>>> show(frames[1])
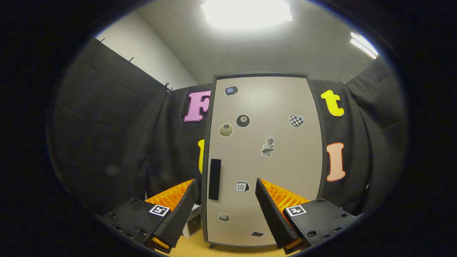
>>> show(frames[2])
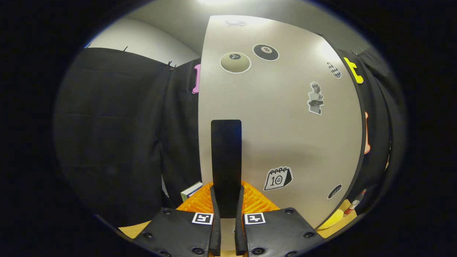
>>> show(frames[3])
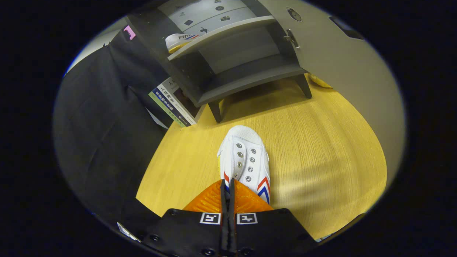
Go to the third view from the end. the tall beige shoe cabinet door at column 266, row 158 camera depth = 31.4 centimetres.
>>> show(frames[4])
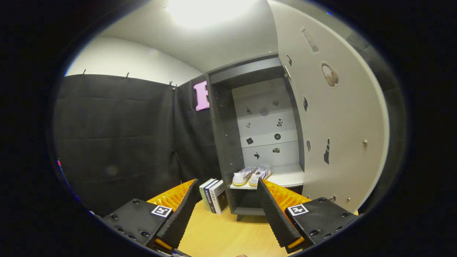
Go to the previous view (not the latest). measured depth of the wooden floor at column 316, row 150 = 19.8 centimetres.
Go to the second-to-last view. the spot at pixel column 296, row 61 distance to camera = 27.0 centimetres.
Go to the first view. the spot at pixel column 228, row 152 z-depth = 34.7 centimetres.
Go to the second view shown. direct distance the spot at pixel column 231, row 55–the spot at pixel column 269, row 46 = 7.6 centimetres.
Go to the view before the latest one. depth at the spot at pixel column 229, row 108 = 46.7 centimetres.
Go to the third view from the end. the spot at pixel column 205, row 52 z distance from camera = 16.2 centimetres.
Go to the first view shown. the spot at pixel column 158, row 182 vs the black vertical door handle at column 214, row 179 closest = The black vertical door handle at column 214, row 179.
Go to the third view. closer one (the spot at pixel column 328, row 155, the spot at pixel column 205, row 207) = The spot at pixel column 205, row 207.
